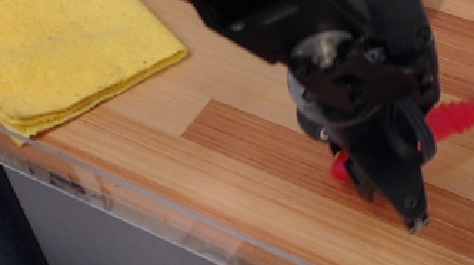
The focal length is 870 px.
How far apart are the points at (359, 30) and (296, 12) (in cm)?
2.8
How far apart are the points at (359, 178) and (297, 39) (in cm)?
13.3
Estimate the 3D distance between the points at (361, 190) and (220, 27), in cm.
15.4
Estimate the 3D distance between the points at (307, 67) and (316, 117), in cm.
6.6
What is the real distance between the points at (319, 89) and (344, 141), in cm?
7.6
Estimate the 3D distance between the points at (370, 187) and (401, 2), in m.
0.104
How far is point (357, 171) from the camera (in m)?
0.369
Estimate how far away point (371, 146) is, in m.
0.357
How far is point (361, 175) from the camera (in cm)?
36.8
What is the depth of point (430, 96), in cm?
30.2
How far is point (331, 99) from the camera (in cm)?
27.9
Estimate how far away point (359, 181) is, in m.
0.368
